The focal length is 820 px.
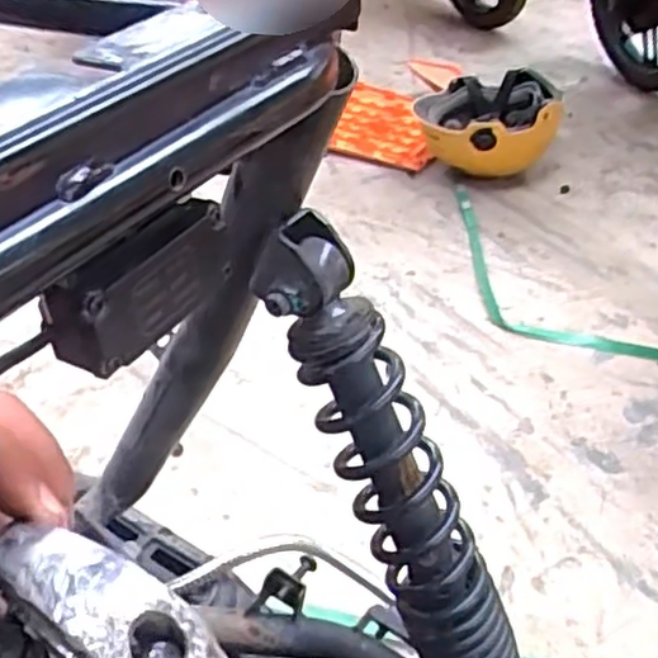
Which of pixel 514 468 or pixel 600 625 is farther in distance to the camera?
pixel 514 468

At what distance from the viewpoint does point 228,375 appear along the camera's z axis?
1.076 m

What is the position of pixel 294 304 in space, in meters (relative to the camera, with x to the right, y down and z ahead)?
(-0.014, -0.010, 0.329)

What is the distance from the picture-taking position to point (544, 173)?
152.2 centimetres

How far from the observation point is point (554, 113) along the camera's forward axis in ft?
4.672

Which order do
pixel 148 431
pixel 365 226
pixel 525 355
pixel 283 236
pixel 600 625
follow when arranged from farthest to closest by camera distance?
pixel 365 226 > pixel 525 355 > pixel 600 625 > pixel 148 431 > pixel 283 236

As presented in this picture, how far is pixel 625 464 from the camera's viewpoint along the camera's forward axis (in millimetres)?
974

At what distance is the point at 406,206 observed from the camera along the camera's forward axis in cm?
145.0

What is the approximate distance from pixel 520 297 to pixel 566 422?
0.269 meters

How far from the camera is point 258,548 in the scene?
594mm

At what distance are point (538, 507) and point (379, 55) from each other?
149.3 cm

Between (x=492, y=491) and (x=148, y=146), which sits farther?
(x=492, y=491)

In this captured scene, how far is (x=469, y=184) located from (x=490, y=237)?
0.171 m

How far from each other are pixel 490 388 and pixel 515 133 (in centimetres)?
54.8

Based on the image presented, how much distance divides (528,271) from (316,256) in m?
1.008

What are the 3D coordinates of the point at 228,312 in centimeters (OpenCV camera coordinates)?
(-4.8, -0.8, 39.4)

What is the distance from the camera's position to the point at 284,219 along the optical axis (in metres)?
0.331

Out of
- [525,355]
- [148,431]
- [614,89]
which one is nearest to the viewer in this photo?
[148,431]

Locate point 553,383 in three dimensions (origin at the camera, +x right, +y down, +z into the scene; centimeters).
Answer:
(29.6, 7.2, 109.3)

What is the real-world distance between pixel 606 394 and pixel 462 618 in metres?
0.739

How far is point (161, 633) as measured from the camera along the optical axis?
0.204m

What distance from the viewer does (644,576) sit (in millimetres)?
855

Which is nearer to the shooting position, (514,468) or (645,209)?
(514,468)
